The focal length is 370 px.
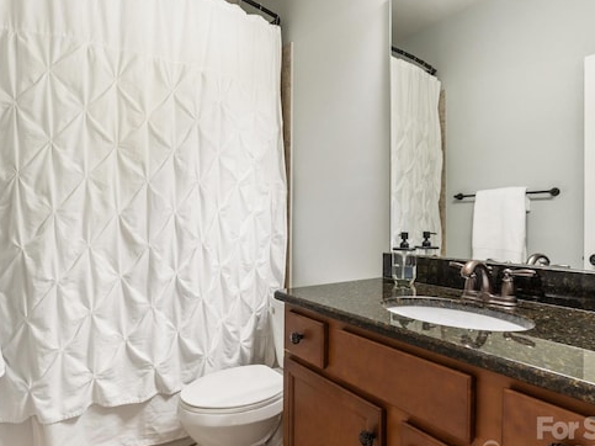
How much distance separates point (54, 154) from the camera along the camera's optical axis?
4.72ft

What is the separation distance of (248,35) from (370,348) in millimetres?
1785

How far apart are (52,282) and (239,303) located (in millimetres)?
886

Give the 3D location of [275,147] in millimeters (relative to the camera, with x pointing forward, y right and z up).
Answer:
(2131, -134, 433)

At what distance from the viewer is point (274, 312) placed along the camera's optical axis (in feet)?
6.71

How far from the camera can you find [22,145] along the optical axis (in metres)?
1.38

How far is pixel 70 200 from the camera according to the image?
1471 mm

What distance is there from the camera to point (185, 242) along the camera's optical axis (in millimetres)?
1770

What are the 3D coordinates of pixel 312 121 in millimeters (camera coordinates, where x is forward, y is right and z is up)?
(2038, 72, 551)

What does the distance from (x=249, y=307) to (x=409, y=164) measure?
3.58ft

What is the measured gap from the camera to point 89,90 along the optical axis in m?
1.52

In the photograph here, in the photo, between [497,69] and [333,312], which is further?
[497,69]

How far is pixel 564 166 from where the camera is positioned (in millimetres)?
1169

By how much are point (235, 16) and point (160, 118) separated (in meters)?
0.74

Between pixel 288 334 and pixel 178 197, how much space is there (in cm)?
90

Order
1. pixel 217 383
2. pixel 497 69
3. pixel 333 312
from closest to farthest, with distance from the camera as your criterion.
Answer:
pixel 333 312
pixel 497 69
pixel 217 383

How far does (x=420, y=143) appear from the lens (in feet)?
5.12

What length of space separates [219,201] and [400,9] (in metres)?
1.18

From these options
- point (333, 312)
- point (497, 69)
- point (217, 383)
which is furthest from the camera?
point (217, 383)

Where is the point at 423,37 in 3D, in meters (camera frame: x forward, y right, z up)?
(1.54, 0.50, 0.74)

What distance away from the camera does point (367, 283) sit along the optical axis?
1.50m
